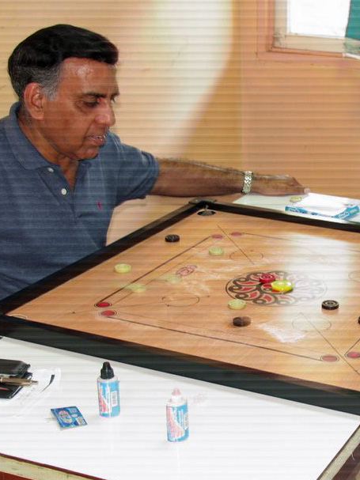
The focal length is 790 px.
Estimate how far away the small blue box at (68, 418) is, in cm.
152.1
